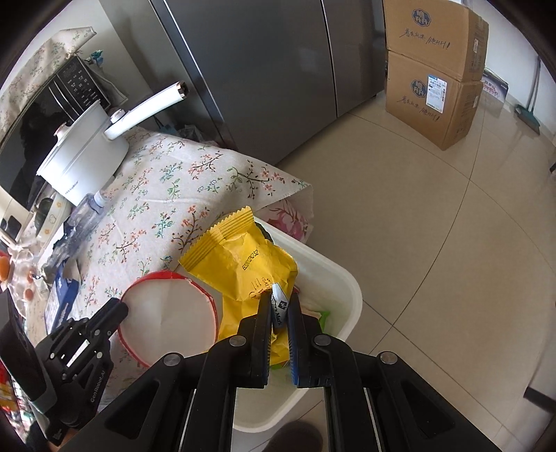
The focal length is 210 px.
Which of the yellow snack bag at [250, 267] and the surface at [417, 204] is at the greater distance from the camera? -> the surface at [417, 204]
Along the viewing direction, how far away is the surface at [175, 175]? -> 11.4 inches
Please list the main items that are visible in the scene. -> Yellow bag, white bin, black gripper, floral tablecloth, white pot, cardboard boxes
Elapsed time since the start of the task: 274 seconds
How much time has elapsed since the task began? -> 274 seconds
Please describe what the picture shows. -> A black robotic gripper holds a crumpled yellow bag above an open white bin on a tiled floor, beside a table with a floral cloth.
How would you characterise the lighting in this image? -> Bright and fairly even
